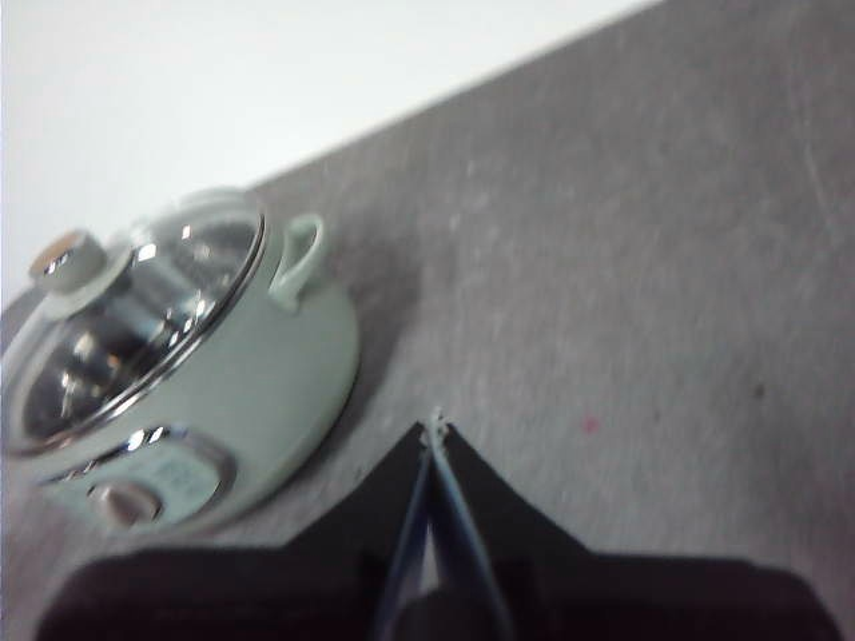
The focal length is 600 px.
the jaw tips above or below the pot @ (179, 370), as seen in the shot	below
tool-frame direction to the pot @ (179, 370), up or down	down
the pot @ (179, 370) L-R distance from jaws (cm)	left: 14.6
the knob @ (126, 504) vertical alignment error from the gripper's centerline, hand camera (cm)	down: 15.8
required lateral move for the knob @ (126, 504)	left
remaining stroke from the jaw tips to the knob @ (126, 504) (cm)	18.7
